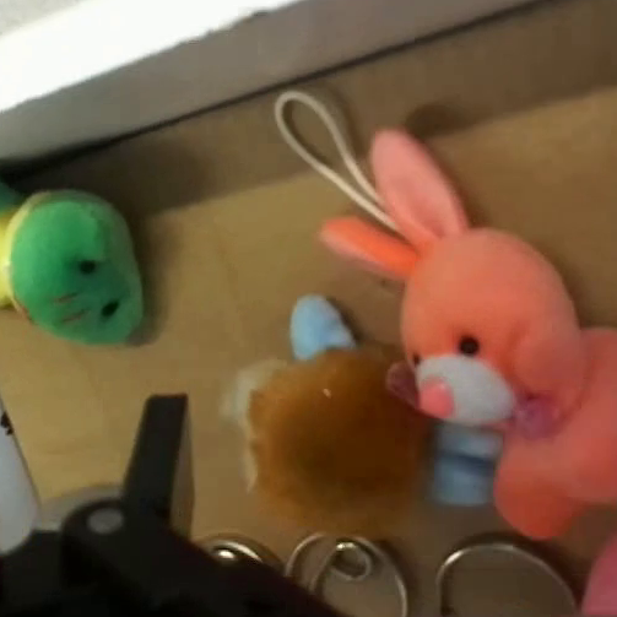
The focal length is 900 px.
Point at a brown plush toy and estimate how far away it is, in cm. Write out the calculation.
Pixel: (340, 442)
Opposite edges: (247, 457), (434, 429)
Size in pixels = √((434 − 247)² + (457 − 429)²) = 189 px
Actual size ≈ 4.5 cm
Distance from the camera = focal length × actual size / size in pixels = 900 × 4.5 / 189 = 21.4 cm
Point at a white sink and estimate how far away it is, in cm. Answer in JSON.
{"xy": [125, 49], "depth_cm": 13.8}
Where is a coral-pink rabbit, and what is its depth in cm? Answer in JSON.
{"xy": [591, 404], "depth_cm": 17.5}
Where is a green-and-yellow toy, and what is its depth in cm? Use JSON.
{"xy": [27, 258], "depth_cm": 21.0}
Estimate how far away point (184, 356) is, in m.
0.24
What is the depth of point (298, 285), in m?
0.22
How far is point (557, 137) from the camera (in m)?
0.18
